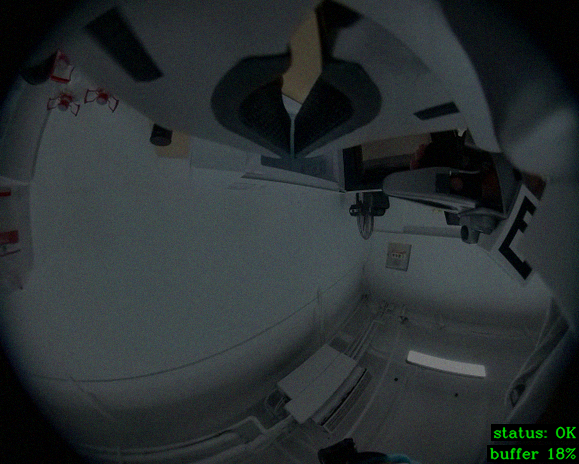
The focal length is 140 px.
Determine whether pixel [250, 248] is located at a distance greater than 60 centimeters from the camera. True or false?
True.
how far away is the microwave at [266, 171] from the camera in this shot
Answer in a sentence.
The camera is 25.2 centimeters from the microwave at [266, 171].
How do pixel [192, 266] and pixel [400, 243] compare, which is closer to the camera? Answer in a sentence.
Pixel [192, 266] is closer.
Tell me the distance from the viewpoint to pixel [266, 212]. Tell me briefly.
102.9 centimeters.
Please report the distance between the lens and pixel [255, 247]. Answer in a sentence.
Its depth is about 98.3 centimeters.
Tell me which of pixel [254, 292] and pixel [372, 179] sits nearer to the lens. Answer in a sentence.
Pixel [372, 179] sits closer.
